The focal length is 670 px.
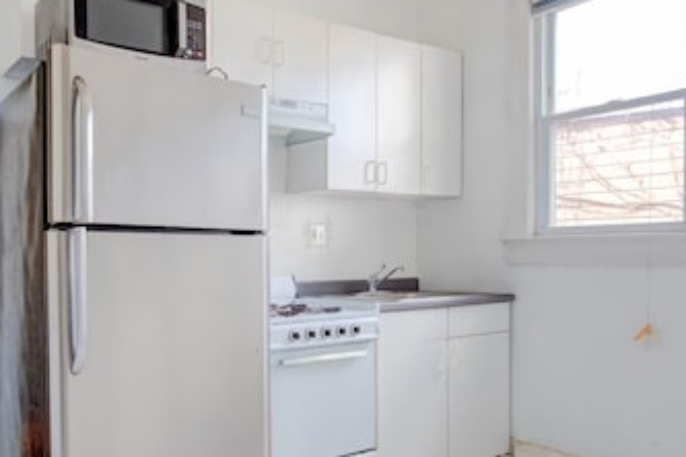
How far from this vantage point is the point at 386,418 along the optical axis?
9.16 feet

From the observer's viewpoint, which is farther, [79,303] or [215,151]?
[215,151]

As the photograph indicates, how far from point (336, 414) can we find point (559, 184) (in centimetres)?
160

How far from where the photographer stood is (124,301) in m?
1.85

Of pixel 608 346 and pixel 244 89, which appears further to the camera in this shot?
pixel 608 346

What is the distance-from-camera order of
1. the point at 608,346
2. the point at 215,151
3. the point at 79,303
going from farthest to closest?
the point at 608,346
the point at 215,151
the point at 79,303

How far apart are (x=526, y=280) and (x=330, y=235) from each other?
960mm

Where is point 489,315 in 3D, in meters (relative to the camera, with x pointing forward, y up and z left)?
(3.29, -0.42, -0.67)

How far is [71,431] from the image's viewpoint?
1722mm

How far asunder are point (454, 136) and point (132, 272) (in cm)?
222

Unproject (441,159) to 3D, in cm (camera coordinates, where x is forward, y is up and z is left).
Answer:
(359, 34, -49)

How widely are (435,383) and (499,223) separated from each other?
924mm

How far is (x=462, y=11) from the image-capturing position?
373 centimetres

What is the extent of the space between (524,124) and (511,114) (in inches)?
3.5

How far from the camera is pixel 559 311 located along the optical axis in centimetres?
324

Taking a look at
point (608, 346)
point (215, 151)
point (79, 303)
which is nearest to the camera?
point (79, 303)

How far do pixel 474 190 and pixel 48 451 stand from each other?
253 cm

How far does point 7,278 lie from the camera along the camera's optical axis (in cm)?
210

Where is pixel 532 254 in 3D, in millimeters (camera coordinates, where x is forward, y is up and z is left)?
(3350, -133, -875)

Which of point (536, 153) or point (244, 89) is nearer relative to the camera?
point (244, 89)

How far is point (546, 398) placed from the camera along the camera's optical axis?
327cm

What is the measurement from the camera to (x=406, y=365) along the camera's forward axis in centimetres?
289

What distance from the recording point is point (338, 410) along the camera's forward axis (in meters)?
2.58
